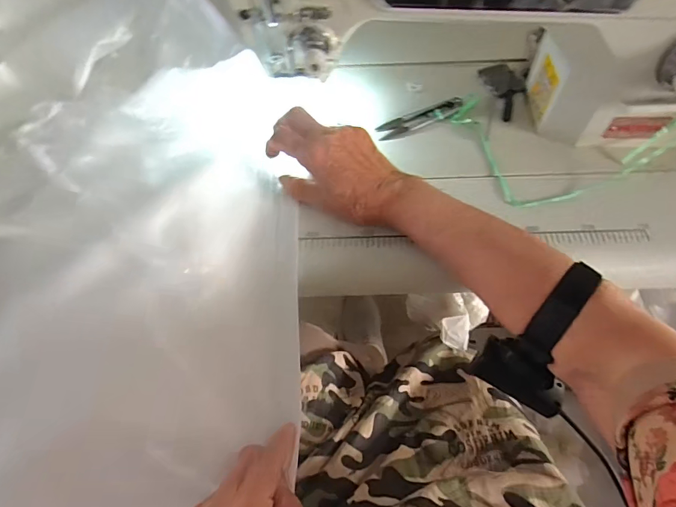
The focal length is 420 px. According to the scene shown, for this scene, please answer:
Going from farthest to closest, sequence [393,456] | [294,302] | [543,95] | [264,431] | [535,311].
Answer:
[393,456], [543,95], [294,302], [264,431], [535,311]

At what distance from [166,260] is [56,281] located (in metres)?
0.077

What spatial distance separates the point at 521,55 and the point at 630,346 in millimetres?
359

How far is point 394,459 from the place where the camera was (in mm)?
445

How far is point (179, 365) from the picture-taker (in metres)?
0.311

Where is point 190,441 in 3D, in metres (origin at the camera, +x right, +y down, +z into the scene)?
(-0.103, 0.132, 0.301)

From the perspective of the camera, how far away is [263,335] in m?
0.339

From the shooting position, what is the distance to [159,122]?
38.1cm

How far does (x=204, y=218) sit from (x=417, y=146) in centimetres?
22.4

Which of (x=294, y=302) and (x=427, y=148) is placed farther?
(x=427, y=148)

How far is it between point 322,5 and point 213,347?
0.270 metres

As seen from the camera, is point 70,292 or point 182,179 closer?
point 70,292

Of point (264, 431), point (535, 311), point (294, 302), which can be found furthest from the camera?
point (294, 302)

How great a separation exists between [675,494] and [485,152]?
0.306 metres

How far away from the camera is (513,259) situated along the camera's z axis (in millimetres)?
297

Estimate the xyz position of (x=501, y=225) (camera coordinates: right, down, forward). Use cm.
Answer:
(12.5, -2.2, 31.5)

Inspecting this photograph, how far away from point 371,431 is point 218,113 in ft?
1.194

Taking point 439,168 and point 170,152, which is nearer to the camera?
point 170,152

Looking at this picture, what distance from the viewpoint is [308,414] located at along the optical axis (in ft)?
1.547

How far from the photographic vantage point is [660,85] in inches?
13.26

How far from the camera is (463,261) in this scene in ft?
1.031

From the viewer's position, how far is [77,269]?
314 millimetres

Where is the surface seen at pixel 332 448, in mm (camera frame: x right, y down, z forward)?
(-5, 202, 440)
